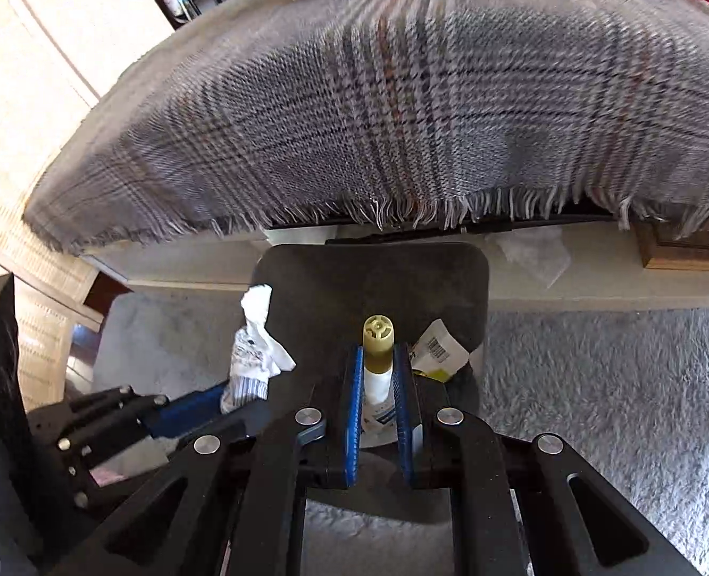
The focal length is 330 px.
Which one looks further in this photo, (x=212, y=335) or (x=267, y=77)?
(x=212, y=335)

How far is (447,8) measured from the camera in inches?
3.85

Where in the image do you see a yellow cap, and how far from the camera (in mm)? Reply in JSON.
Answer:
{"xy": [377, 337], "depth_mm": 119}

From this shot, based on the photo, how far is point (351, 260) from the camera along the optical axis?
0.829 feet

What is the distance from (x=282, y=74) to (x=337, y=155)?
0.194 ft

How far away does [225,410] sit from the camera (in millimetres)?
155

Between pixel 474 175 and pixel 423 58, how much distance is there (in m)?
0.078

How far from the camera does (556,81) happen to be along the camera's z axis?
0.103 m

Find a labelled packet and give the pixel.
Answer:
[439, 347]

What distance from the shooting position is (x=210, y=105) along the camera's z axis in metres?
0.151

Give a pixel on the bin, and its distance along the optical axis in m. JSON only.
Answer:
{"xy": [317, 275], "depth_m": 0.260}

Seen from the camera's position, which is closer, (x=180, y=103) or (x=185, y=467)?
(x=185, y=467)

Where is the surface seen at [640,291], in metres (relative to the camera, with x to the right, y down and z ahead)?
(0.380, 0.009, 0.315)

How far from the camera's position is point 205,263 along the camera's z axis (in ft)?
1.719

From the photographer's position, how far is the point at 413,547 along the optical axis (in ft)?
1.058

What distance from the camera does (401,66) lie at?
0.392 feet

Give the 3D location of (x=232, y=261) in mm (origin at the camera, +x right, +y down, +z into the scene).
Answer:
(-190, -40, 486)

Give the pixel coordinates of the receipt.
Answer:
(258, 350)

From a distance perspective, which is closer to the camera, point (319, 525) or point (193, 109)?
point (193, 109)

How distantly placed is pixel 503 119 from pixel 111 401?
10.08 inches

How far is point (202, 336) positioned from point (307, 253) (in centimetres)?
40.5
